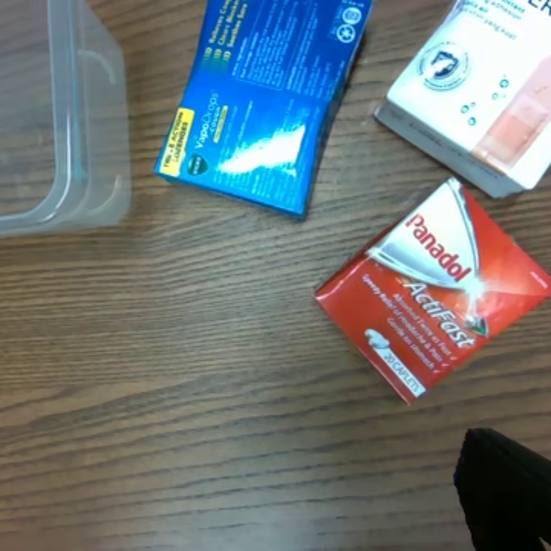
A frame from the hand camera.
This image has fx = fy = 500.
What's the red box at pixel column 436, row 291's width?
=> That'd be about 0.086 m.
Estimate how far the blue box at pixel column 265, row 107 lies from the white box at pixel column 525, row 77 in the physical scene.
=> I'd say 0.115 m.
